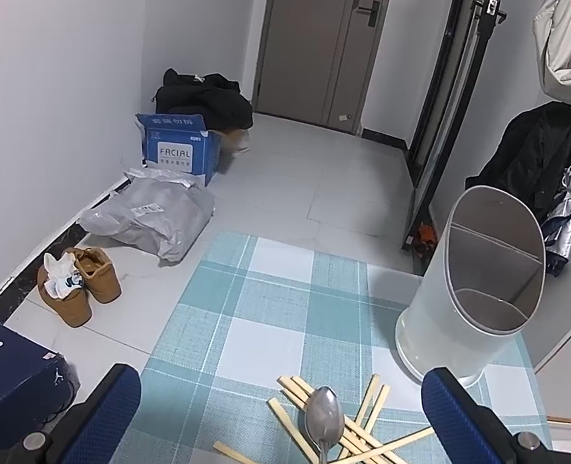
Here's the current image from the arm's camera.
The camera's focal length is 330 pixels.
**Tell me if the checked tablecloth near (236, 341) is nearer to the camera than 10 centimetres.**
No.

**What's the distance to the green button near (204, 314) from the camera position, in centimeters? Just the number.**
No green button in this image.

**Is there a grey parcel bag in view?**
Yes.

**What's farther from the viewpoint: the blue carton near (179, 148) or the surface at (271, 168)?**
surface at (271, 168)

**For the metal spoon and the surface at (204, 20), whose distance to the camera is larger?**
surface at (204, 20)

